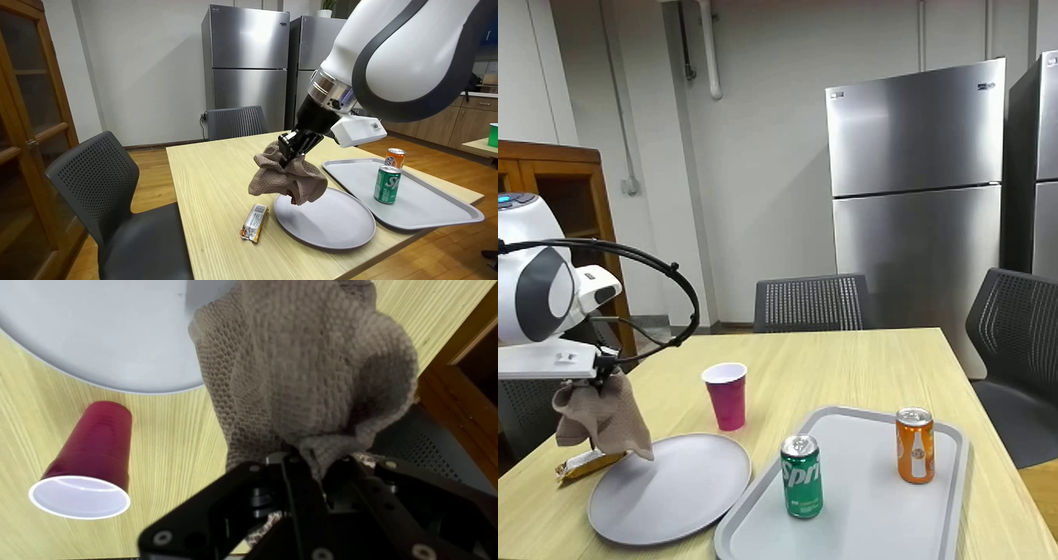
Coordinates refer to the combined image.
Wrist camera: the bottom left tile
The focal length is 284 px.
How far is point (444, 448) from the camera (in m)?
0.588
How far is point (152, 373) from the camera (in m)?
0.326
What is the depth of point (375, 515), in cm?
8.4
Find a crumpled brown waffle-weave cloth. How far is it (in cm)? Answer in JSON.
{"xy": [308, 357], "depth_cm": 13.1}
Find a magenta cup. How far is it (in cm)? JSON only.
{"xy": [93, 447], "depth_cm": 29.9}
